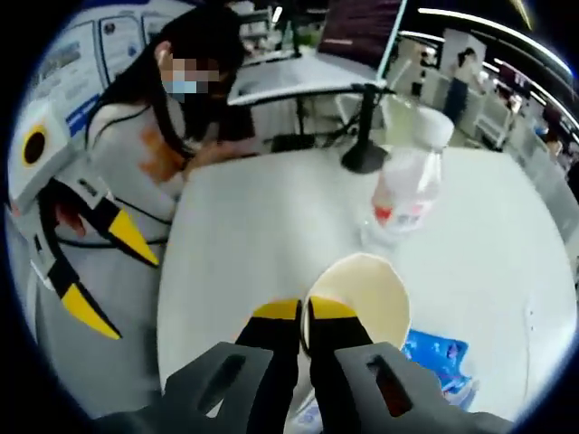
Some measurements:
What depth does the camera see the cup seen at x=366, y=294 at? -> 107 millimeters
I'd like the distance from the camera to the person seen at x=145, y=154. -> 375 millimeters
nearer the camera? the point at x=303, y=190 or the point at x=365, y=309 -> the point at x=365, y=309
Estimate the distance from the camera to the point at x=423, y=89. -> 2600 millimeters
In terms of depth, which comes first from the camera: the point at x=430, y=262 or the point at x=350, y=269? -> the point at x=350, y=269
Tell me the distance from the viewpoint to the point at x=455, y=225. -> 236 millimeters
What's the range from the camera to the point at x=376, y=64? -> 223 millimeters
In the actual world, the person seen at x=145, y=154 is how far from the cup seen at x=366, y=294? -> 565 millimeters
